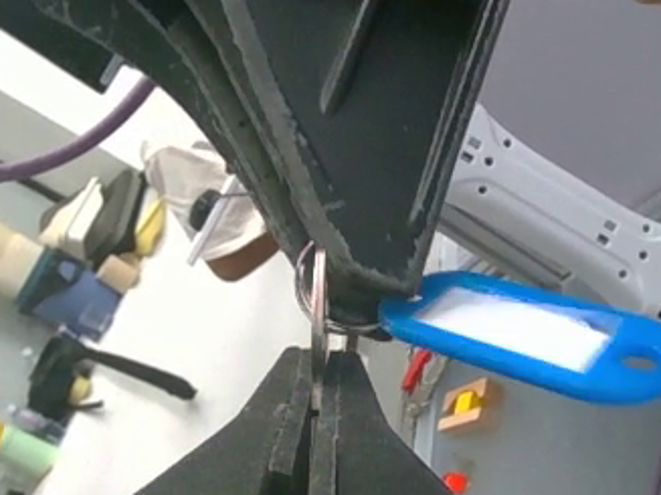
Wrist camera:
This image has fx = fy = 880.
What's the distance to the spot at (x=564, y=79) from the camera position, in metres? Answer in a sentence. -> Its depth is about 0.8 m.
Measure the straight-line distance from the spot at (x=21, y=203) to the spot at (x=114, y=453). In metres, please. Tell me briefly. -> Around 1.1 m.
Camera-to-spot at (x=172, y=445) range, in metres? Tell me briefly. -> Depth: 2.8 m.
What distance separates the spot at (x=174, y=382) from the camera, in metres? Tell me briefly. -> About 2.8 m from the camera.
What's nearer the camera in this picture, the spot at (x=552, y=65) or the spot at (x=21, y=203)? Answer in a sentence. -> The spot at (x=552, y=65) is in front.
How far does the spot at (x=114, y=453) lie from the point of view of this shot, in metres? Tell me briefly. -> Roughly 2.7 m from the viewpoint.
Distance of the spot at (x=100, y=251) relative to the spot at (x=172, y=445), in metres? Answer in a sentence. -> I'd say 0.8 m.
